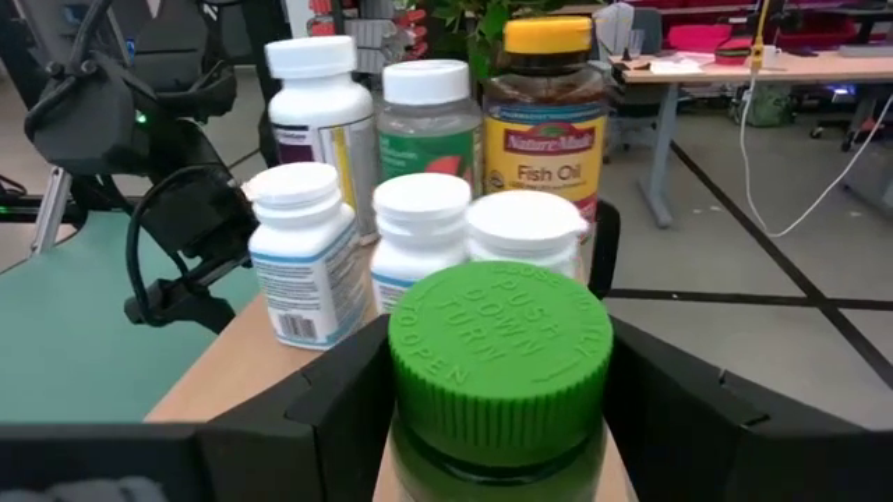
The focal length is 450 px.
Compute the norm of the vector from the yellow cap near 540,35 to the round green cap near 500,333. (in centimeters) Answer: 21.0 centimeters.
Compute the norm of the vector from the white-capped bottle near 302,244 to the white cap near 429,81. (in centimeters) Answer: 11.6 centimeters.
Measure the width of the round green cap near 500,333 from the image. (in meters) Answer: 0.037 meters.
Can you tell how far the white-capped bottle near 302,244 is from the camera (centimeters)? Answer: 20.0 centimeters.
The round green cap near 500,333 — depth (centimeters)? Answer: 8.5 centimeters.
